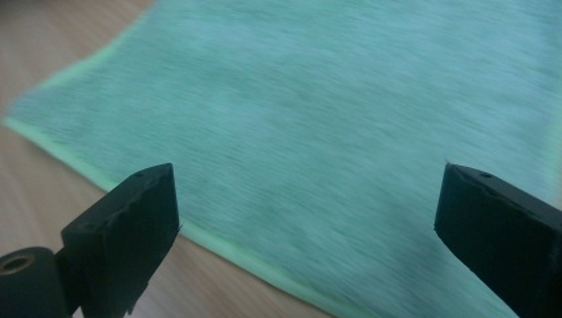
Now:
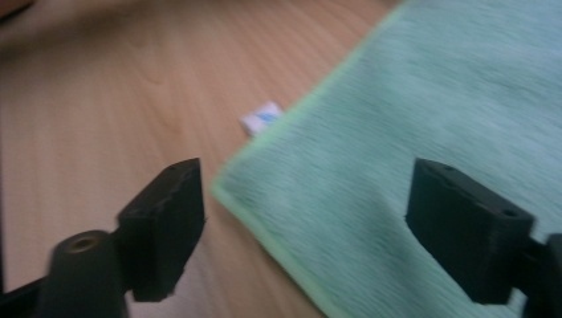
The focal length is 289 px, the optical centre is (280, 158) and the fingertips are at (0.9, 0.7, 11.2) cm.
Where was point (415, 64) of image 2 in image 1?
[188, 11]
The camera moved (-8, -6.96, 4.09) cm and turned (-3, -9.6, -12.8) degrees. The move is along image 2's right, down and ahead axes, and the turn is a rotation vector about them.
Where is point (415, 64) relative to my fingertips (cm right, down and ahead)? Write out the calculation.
In image 1: (188, 11)
Lens distortion: small
Without the rotation = (188, 11) rotated by (3, 9.6, 12.8) degrees = (273, -15)
Parallax in x = 273 - 415 = -142 px
Pixels from centre = 273 - 280 = -7 px
Depth = (focal length * move right - pixels from centre * move ahead) / parallax = (289 * (-8) - (-7) * 4.09) / (-142) = (-2312 - (-28.63)) / (-142) = -2283.37 / (-142) = 16.1 cm
Right of the camera = (x - centre x) * depth / focal length = (415 - 280) * 16.1 / 289 = 7.5 cm
Down from the camera = (y - centre y) * depth / focal length = (64 - 158) * 16.1 / 289 = -5.2 cm
Offset = (right, down, depth) - fingertips = (7.5, -5.2, 16.1) - (0.9, 0.7, 11.2) = (6.6, -5.9, 4.9) cm
Would the fingertips close on that exact spot? no
